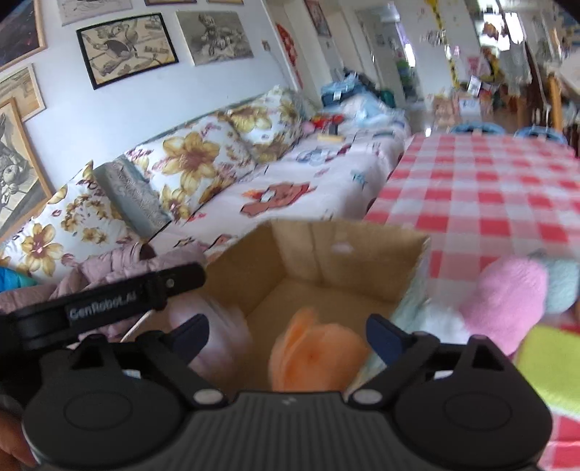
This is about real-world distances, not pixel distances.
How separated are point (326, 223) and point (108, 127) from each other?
3.854 ft

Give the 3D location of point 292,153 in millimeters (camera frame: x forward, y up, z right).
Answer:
(1334, 522, 19)

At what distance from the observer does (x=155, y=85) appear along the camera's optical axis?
1.045 meters

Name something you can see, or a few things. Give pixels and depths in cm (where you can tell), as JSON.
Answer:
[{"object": "box", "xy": [344, 254], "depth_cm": 29.7}, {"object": "orange plush", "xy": [315, 359]}, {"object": "pink plush", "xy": [508, 301], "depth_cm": 16.6}]

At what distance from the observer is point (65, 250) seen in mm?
613

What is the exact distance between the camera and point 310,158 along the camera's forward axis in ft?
3.927

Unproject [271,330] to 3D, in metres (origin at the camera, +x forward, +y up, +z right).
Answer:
(0.312, -0.089, -0.021)

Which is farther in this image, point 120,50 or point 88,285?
point 120,50

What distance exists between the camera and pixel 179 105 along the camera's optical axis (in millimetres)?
1189

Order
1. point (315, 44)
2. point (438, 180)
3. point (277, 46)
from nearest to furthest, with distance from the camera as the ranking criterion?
point (438, 180) → point (277, 46) → point (315, 44)

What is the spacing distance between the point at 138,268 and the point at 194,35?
1.478 m

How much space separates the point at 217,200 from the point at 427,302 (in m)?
0.933

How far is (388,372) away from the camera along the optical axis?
0.066 meters

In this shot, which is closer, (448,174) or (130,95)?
(448,174)

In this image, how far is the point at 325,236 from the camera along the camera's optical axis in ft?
0.988

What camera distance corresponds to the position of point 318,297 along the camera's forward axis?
1.099ft

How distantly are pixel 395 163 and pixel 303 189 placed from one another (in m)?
0.495

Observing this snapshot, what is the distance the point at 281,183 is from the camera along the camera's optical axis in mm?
1055
